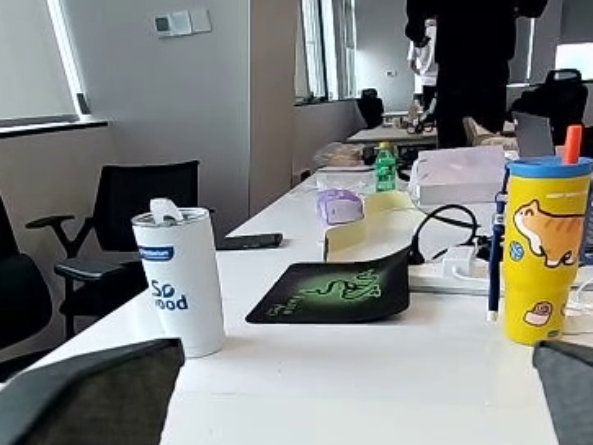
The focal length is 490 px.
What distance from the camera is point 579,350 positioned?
0.076 m

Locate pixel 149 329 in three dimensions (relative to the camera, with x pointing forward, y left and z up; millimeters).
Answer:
(711, 208, -153)

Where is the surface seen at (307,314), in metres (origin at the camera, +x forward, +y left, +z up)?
(0.706, -0.016, -0.133)

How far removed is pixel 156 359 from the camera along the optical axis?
8.8 cm

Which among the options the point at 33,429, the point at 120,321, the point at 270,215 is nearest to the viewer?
the point at 33,429

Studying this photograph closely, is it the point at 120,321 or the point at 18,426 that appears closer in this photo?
the point at 18,426

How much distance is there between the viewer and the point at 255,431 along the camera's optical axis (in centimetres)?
44.6

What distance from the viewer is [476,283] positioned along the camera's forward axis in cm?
72.0

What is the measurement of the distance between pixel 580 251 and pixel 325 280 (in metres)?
0.407

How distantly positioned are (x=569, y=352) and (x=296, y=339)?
1.890 ft

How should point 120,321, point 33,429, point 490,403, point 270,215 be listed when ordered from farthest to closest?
point 270,215
point 120,321
point 490,403
point 33,429

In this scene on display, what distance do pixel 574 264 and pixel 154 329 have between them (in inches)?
21.82

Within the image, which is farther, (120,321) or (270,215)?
(270,215)

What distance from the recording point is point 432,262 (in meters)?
0.800

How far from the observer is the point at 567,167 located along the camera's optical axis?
0.504 metres

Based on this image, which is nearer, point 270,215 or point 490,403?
point 490,403

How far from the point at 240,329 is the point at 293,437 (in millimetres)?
271

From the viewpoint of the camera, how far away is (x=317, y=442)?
0.418 meters

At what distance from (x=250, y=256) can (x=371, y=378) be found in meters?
0.560

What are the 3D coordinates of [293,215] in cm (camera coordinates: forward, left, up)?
(138.5, 0.7, 1.7)

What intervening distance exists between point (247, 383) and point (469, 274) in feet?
1.256

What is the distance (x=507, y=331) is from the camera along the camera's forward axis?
1.903 ft

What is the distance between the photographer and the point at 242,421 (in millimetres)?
464
